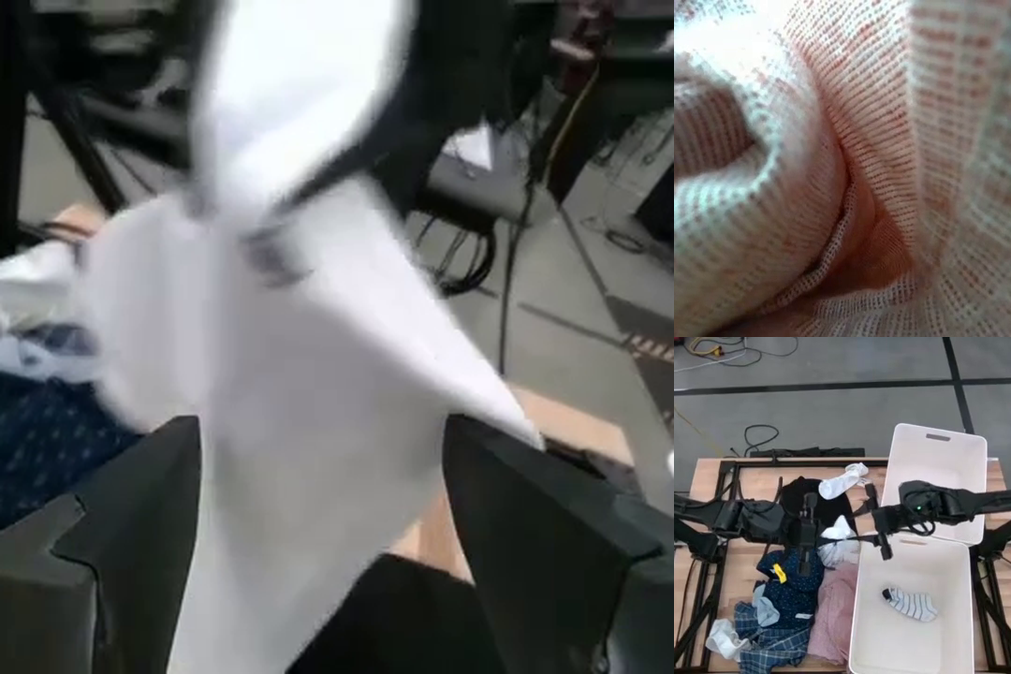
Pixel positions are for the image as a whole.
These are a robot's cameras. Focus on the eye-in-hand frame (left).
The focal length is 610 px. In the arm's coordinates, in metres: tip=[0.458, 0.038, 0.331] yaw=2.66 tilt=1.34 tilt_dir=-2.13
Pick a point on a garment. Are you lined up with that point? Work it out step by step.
Garment: pixel (274, 356)
Spot straight below the gripper: (320, 445)
Gap right in the image ~ -0.015 m
Gap up in the image ~ 0.000 m
Image right, in the arm's axes = (cos(yaw), sin(yaw)) = (cos(2.66), sin(2.66)) = (-0.886, 0.463)
Image up, in the arm's axes = (-sin(yaw), cos(yaw)) = (-0.463, -0.886)
Move = gap right * image right + gap up * image up = -0.015 * (-0.886, 0.463) + 0.000 * (-0.463, -0.886) = (0.013, -0.007) m
Target = tip + move = (0.458, 0.038) + (0.013, -0.007) = (0.471, 0.031) m
Distance to move = sqrt(0.013**2 + (-0.007)**2) = 0.015 m
Lined up (within 0.02 m)? 0.015 < 0.02, so yes
